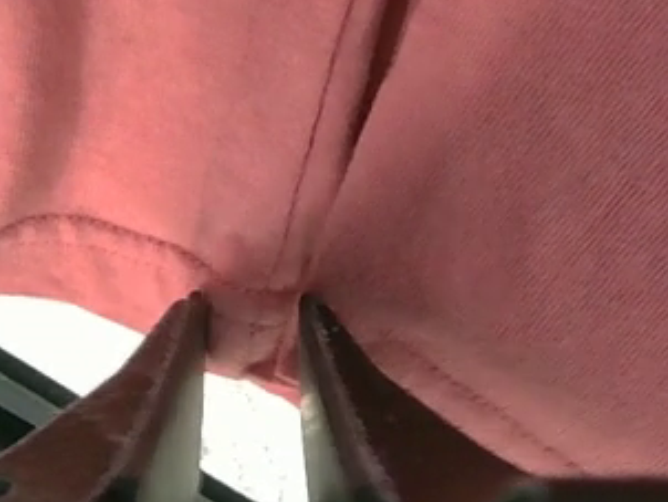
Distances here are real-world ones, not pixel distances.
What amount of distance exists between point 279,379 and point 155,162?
4.7 centimetres

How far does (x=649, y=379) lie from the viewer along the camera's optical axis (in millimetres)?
126

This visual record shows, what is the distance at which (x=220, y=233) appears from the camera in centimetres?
13.9

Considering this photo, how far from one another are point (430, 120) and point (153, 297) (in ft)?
0.201

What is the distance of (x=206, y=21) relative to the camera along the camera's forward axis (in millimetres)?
121

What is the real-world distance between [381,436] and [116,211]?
7.3 centimetres

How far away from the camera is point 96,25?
0.126 m

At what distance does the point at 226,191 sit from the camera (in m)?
0.134

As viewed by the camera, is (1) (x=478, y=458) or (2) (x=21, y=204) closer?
(1) (x=478, y=458)

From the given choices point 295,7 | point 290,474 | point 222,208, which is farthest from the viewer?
point 290,474

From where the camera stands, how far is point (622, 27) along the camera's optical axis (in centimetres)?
10.5

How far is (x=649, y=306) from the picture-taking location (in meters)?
0.121

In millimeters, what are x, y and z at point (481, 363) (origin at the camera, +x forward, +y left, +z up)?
(135, -22, -17)

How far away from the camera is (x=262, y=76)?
122 mm

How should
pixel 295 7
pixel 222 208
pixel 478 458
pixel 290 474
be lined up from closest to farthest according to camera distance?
pixel 478 458, pixel 295 7, pixel 222 208, pixel 290 474

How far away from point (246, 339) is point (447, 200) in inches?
1.85

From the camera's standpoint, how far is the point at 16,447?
0.086m

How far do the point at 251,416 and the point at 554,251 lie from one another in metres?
0.081

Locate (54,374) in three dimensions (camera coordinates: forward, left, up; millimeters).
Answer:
(196, 65, -29)

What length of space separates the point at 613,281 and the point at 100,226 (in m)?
0.083

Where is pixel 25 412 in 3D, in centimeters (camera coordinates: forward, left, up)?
(21.3, 7.7, -4.0)

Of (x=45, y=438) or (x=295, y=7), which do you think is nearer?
(x=45, y=438)
